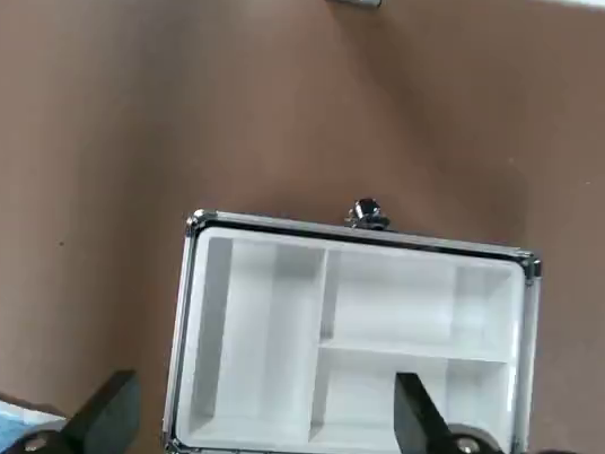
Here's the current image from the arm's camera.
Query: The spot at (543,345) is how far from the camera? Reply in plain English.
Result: Measured from the camera, the spot at (543,345) is 44.0 centimetres away.
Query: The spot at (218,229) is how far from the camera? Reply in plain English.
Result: Measured from the camera, the spot at (218,229) is 28.5 centimetres away.
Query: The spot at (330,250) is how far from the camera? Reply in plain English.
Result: Measured from the camera, the spot at (330,250) is 31.6 centimetres away.
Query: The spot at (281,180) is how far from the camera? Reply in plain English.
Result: Measured from the camera, the spot at (281,180) is 41.1 centimetres away.
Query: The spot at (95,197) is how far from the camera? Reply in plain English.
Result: Measured from the camera, the spot at (95,197) is 38.4 centimetres away.
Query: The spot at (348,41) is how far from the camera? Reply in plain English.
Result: Measured from the camera, the spot at (348,41) is 43.1 centimetres away.
